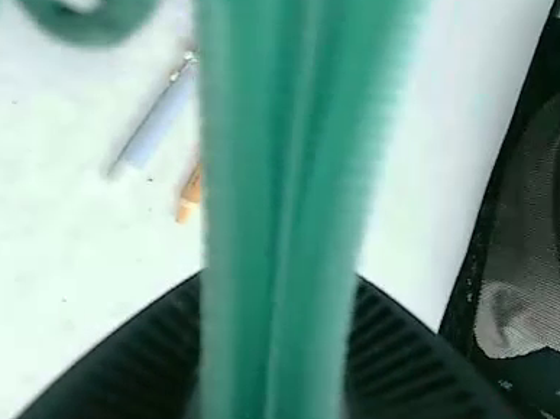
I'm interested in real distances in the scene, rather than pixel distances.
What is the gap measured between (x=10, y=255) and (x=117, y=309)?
0.071 metres

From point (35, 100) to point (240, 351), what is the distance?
0.770ft

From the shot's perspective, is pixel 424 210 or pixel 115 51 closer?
pixel 115 51

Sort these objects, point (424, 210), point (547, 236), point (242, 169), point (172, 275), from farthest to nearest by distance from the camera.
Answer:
point (547, 236) → point (424, 210) → point (172, 275) → point (242, 169)

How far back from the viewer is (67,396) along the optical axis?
0.307 ft

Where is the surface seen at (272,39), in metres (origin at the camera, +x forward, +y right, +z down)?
(0.088, -0.001, -0.023)

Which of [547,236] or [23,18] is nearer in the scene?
[23,18]

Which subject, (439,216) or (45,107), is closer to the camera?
(45,107)

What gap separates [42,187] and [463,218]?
1.231 feet

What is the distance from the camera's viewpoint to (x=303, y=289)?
0.097 metres

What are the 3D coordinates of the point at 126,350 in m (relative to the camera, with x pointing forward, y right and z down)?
(0.105, -0.024, 0.022)

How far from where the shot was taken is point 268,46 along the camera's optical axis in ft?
0.290

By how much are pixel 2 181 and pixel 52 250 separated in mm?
45

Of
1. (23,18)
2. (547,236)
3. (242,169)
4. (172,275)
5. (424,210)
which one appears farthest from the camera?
(547,236)

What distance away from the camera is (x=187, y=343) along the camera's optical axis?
10.8cm

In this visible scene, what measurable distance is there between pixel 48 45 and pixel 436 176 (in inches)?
12.94

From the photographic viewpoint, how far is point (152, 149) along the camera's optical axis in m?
0.344

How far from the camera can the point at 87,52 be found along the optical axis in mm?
305

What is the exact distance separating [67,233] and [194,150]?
8.0 centimetres

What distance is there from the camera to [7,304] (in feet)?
1.052

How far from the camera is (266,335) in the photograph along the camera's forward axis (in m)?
0.099

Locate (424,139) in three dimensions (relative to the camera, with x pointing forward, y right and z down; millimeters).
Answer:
(498, 112, -54)

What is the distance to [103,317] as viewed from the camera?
0.359m
